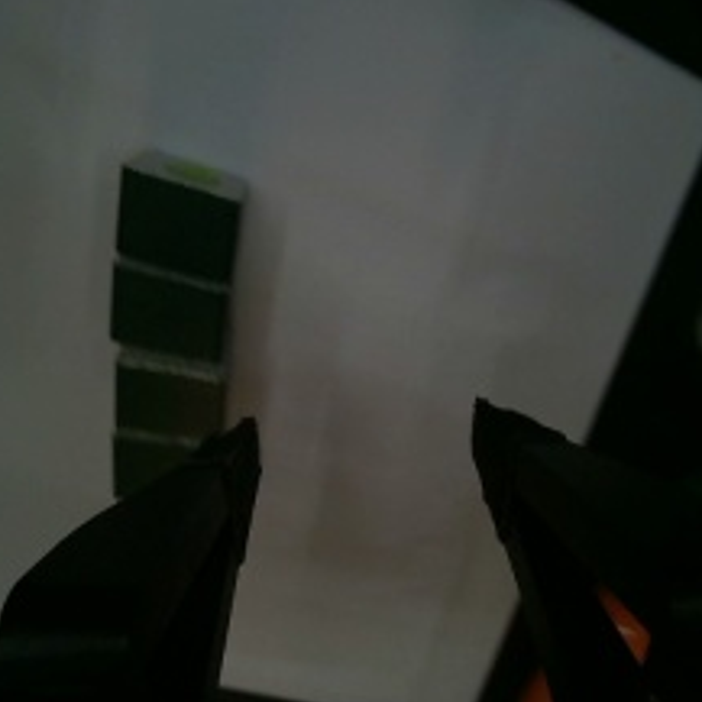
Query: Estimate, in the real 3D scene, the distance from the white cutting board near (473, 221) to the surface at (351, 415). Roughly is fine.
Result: 88 millimetres.
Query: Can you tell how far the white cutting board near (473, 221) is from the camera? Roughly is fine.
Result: 229 millimetres.
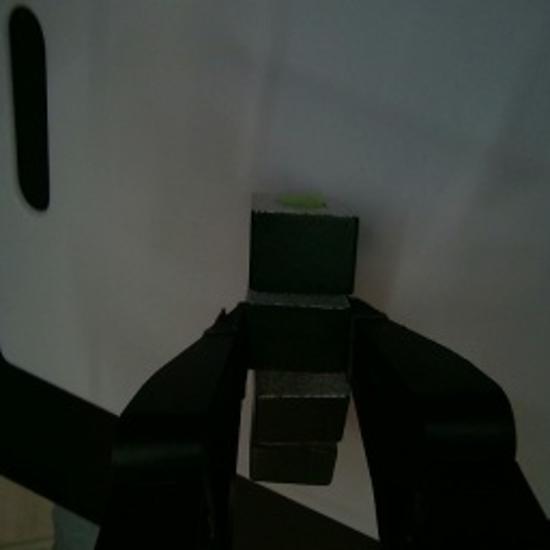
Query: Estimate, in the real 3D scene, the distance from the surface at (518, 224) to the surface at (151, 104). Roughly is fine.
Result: 176 millimetres.
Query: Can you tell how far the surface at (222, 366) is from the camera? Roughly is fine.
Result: 91 millimetres.
